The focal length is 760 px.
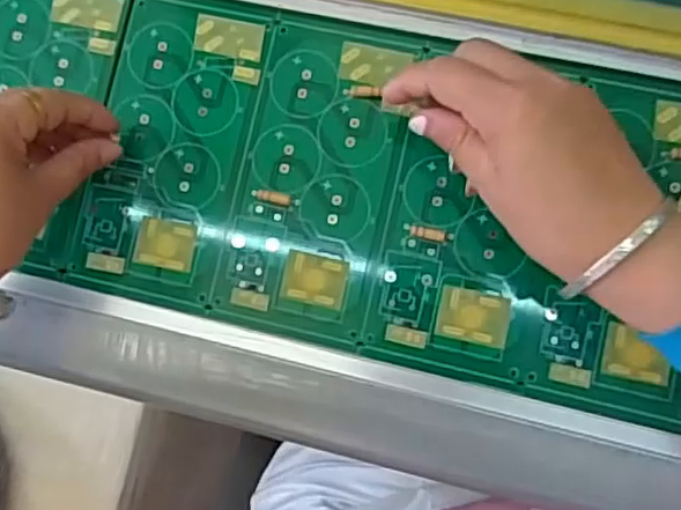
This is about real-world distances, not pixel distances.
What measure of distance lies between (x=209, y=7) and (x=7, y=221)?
15.7 cm

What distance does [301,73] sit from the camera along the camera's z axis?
0.394 metres

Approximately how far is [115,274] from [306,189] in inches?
4.32

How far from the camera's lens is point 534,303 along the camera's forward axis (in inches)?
14.95

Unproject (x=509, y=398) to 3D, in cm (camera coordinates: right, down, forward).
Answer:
(8.1, 6.9, 37.5)

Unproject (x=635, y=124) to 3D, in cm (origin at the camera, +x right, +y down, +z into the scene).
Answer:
(14.5, -6.5, 38.2)

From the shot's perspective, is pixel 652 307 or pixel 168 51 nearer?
pixel 652 307

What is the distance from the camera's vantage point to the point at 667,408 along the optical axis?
1.222 ft

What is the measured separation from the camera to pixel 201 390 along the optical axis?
15.07 inches

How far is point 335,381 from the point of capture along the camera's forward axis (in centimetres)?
37.7

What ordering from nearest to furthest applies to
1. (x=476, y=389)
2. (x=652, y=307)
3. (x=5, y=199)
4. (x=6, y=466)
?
(x=652, y=307) < (x=5, y=199) < (x=476, y=389) < (x=6, y=466)

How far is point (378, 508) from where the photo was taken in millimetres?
488

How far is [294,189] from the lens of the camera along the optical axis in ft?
1.284

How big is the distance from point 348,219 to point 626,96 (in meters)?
0.151

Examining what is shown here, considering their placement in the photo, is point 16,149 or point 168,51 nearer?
point 16,149

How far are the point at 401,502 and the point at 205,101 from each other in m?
0.276

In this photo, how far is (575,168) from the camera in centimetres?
29.4

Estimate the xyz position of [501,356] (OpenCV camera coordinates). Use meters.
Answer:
(0.078, 0.049, 0.380)

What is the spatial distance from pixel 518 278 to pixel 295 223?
0.114 meters

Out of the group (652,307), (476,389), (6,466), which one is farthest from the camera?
(6,466)

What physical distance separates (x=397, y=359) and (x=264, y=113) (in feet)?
0.468

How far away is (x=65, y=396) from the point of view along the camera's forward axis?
1.961 ft

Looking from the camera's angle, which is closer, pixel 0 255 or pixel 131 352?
pixel 0 255
